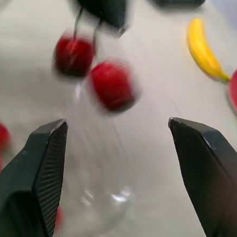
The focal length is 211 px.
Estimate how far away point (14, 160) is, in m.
0.066
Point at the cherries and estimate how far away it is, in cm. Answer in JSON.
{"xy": [112, 85], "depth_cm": 11.8}
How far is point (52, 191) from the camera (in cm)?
7.0
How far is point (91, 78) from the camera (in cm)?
12.5
